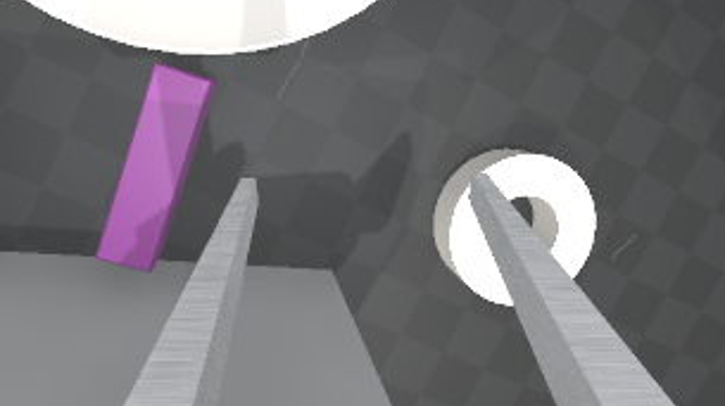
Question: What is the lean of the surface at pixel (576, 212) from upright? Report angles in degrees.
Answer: 90

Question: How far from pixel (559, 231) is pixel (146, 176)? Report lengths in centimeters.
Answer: 17.2

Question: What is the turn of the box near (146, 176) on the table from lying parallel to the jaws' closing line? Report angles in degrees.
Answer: 70

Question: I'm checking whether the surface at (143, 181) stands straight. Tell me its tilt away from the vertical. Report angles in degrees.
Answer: 90

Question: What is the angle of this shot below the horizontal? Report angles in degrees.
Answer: 71

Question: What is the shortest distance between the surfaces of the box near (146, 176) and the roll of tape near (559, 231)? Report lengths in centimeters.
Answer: 10.9

